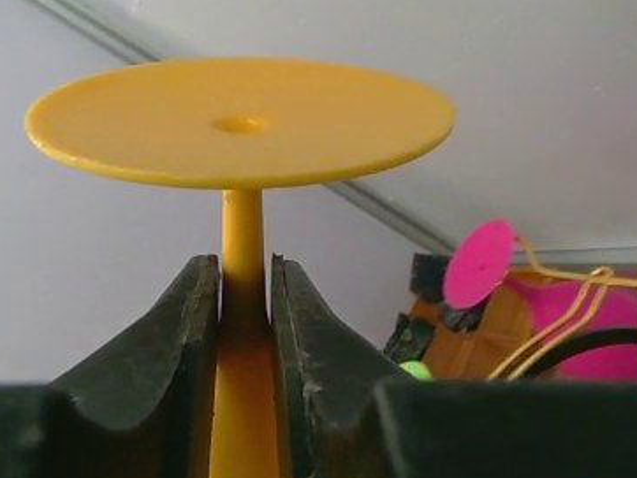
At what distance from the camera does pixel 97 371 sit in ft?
0.28

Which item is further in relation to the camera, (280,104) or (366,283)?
(366,283)

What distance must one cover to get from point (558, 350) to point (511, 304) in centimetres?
46.1

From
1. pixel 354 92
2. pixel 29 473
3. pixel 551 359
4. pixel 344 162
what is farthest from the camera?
pixel 551 359

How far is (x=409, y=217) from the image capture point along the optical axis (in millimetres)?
1042

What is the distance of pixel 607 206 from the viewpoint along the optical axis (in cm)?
73.8

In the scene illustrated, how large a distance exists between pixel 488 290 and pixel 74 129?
1.425ft

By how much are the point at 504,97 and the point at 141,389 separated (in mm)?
605

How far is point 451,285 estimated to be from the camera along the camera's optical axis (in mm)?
556

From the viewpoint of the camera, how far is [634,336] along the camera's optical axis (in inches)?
17.25

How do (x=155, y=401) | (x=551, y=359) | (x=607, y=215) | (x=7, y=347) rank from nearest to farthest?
(x=155, y=401)
(x=551, y=359)
(x=607, y=215)
(x=7, y=347)

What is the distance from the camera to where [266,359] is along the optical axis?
0.12 metres

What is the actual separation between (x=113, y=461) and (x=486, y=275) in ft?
1.62

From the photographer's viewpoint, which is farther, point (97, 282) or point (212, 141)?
point (97, 282)

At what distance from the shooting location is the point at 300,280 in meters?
0.13

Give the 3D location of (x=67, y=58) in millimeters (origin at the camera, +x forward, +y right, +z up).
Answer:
(875, -332, 238)

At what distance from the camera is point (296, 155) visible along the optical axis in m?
0.11

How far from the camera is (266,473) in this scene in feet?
0.40

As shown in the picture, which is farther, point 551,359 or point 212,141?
point 551,359

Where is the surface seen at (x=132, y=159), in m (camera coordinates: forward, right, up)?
(0.102, -0.028, 0.012)

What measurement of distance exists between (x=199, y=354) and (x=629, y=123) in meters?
0.57

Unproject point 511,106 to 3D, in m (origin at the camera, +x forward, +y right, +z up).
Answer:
(0.643, 0.175, 0.122)

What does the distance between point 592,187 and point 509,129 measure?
111mm
